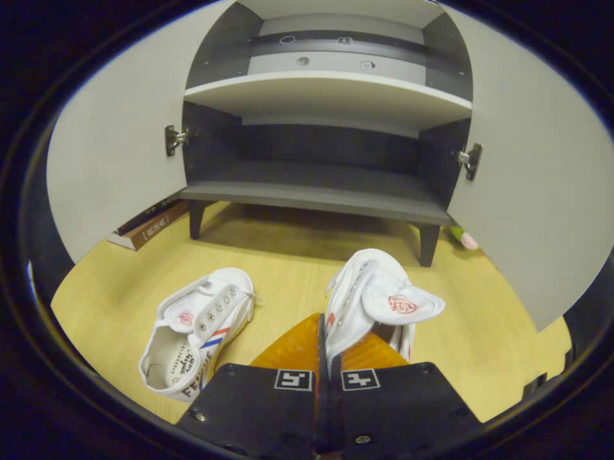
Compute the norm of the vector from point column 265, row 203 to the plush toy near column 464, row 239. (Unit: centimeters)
Approximately 38.9 centimeters.
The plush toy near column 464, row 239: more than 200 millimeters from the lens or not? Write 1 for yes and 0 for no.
1
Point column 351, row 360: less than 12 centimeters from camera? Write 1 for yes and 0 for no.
1
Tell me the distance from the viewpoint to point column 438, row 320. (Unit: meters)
Approximately 0.218 meters.
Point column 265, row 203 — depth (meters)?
Approximately 0.284 meters.
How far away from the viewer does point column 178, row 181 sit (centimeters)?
Approximately 29.1 centimeters.
